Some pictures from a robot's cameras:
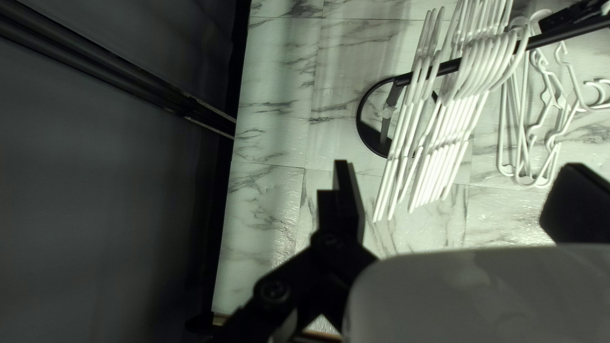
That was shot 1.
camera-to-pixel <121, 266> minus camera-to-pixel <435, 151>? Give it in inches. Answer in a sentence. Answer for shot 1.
Along the viewing axis, pixel <121, 266> lies beyond pixel <435, 151> by 7.4 inches.
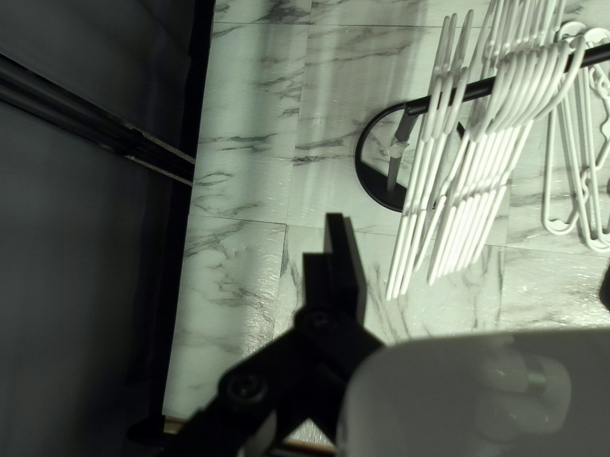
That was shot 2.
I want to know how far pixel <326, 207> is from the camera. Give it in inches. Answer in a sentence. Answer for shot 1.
Along the camera's viewing axis, pixel <326, 207> is 5.1 inches out.
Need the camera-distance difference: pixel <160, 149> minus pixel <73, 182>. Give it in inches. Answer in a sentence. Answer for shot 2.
With pixel <73, 182> set to zero depth, pixel <160, 149> sits at 7.6 inches.
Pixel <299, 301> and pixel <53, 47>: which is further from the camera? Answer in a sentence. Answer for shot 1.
Of pixel <299, 301> and pixel <53, 47>, the more remote from the camera is pixel <53, 47>.
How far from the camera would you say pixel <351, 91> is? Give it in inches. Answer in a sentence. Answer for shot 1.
In camera coordinates, pixel <351, 91> has a depth of 27.0 inches.
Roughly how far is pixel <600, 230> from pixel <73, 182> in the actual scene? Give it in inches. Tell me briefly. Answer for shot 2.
Straight-line distance, pixel <600, 230> to pixel <73, 182>: 27.7 inches.
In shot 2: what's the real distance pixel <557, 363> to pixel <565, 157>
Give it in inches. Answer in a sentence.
Pixel <557, 363> and pixel <565, 157> are 25.7 inches apart.
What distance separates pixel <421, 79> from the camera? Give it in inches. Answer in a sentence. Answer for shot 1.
From the lens, pixel <421, 79> is about 12.6 inches away.
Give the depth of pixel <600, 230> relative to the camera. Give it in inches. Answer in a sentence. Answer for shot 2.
From the lens, pixel <600, 230> is about 24.6 inches away.
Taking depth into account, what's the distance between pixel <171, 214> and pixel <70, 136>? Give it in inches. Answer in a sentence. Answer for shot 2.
As the crow flies, pixel <171, 214> to pixel <70, 136> is 11.0 inches.
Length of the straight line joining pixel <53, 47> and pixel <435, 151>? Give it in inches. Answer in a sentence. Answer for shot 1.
Pixel <53, 47> and pixel <435, 151> sit about 19.0 inches from each other.
